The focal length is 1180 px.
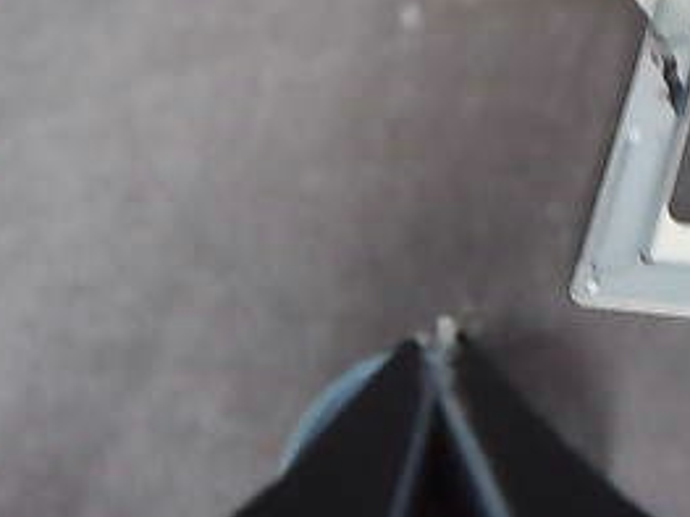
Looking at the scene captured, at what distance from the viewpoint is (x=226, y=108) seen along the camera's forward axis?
2.529ft

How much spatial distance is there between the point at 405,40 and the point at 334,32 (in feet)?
0.197

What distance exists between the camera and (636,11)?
60.4 cm

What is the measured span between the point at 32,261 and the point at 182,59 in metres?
0.169

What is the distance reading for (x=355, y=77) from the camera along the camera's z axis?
0.711 meters

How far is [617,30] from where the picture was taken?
60.6 cm

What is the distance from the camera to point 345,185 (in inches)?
26.75

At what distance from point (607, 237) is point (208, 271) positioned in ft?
0.865

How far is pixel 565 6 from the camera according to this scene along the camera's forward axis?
0.635 metres

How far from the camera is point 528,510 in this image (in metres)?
0.092

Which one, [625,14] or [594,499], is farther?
[625,14]

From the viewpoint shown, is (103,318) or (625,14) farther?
(103,318)

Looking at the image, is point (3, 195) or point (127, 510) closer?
point (127, 510)

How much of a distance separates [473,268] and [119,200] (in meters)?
0.293

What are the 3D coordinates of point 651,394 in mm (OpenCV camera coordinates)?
(134, 60, 515)

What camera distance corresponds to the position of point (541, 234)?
0.583 m

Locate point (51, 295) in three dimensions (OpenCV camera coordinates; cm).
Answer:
(-19.0, 2.2, 79.6)
